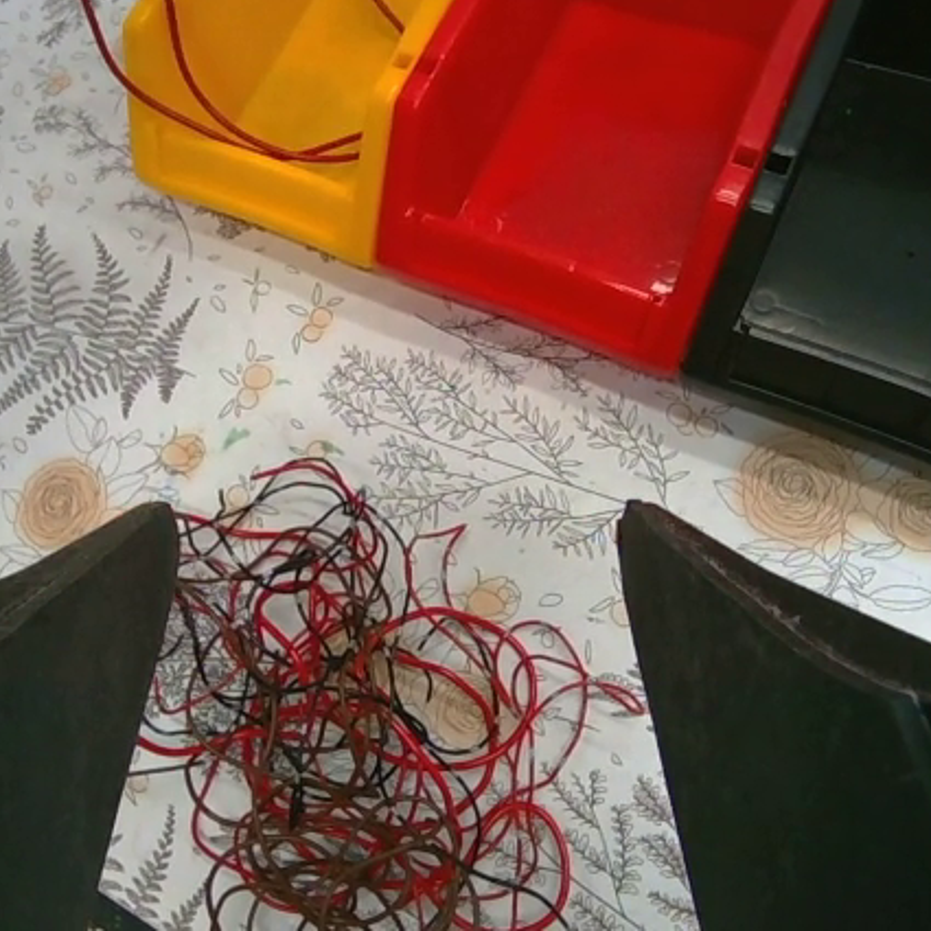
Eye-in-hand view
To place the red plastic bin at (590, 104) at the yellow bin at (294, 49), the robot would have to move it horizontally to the left in the image.
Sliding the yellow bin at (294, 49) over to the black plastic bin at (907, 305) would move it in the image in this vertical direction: down.
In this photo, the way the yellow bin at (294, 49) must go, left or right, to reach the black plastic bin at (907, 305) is right.
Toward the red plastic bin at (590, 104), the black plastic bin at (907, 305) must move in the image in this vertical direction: up.
